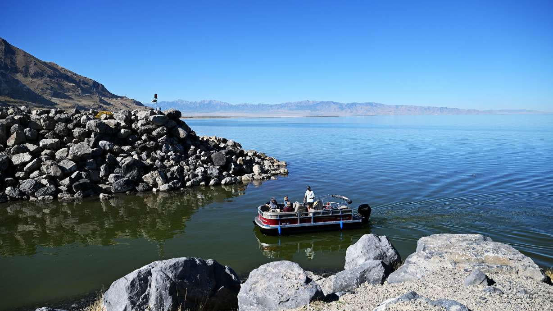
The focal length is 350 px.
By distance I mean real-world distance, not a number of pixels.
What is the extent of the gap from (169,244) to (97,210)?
10152 mm

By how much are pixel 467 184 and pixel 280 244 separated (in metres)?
21.4

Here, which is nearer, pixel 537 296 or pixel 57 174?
pixel 537 296

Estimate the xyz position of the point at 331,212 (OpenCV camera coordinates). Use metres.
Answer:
(3.36, 3.53, 21.59)

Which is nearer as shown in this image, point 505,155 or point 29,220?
point 29,220

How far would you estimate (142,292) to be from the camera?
10883 mm

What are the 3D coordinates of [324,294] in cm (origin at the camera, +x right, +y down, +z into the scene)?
(164, 470, 1193)

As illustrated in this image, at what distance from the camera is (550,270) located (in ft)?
47.6

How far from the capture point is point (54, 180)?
98.3 feet

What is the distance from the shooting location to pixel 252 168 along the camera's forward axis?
3925 centimetres

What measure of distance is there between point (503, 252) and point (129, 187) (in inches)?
1114

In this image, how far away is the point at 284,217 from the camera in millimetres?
20969

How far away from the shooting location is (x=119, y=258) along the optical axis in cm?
1786

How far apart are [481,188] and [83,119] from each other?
37873 millimetres

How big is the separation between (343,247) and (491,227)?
945 cm

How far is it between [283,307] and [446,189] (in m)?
25.6

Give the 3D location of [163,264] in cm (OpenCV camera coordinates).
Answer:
(-372, 357, 1152)

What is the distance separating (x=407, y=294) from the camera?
9.03 meters

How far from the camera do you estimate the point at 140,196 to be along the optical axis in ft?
99.6

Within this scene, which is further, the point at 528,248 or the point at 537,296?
the point at 528,248

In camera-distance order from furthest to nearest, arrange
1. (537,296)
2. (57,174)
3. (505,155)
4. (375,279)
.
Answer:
(505,155) > (57,174) > (375,279) > (537,296)

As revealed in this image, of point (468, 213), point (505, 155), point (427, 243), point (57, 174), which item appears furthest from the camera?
point (505, 155)

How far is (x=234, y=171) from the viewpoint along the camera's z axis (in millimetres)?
37250
